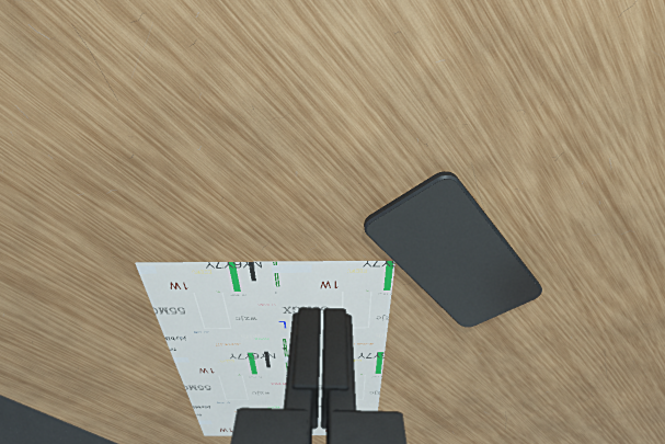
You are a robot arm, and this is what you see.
**Question:** The sheet of paper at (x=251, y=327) right of the gripper?
**Answer:** no

**Question:** Is the separation between the phone and the tool tip below 400 mm?
**Answer:** yes

**Question:** Along the approach direction, how far must the gripper still advance to reach the sheet of paper? Give it in mm. No need to be exact.
**Answer:** 160

**Question:** How far are the fingers' ends from the spot at (x=526, y=10)? Give it in mm. No need to be exact.
**Answer:** 201

